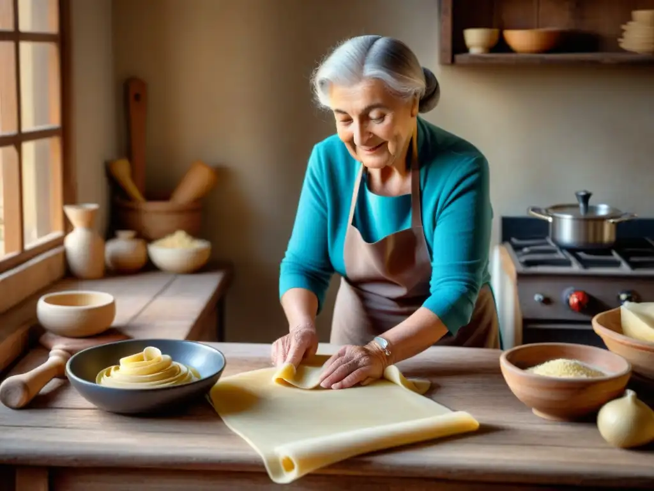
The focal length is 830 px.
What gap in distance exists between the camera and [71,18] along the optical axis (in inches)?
105

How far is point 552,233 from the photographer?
2.94 m

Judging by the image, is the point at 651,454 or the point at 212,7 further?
the point at 212,7

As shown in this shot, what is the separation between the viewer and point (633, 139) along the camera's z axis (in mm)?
3086

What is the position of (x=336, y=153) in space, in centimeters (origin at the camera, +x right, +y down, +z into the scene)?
(3, -23, 210)

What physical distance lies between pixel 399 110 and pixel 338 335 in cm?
75

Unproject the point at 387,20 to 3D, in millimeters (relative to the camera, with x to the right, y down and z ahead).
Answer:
(221, -822, 3045)

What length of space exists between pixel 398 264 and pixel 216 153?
1.28m

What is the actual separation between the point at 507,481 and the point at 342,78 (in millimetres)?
922

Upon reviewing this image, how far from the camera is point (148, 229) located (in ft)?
9.73

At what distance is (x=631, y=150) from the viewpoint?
3.09 metres

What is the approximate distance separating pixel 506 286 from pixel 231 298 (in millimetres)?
1071

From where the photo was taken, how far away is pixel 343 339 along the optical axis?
2.28 m

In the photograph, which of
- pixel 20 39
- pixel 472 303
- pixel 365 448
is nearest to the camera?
pixel 365 448

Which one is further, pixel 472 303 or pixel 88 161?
pixel 88 161

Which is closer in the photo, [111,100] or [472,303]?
[472,303]

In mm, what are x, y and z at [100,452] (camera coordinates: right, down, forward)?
(-348, 319, 1279)

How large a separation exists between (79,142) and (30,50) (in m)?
0.32

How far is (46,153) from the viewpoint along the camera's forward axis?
2.67m

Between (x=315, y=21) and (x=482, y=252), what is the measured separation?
1509 millimetres

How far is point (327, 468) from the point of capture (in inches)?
49.9

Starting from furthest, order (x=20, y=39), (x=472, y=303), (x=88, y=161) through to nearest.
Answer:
(x=88, y=161) → (x=20, y=39) → (x=472, y=303)

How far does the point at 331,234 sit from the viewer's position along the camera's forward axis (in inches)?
82.4
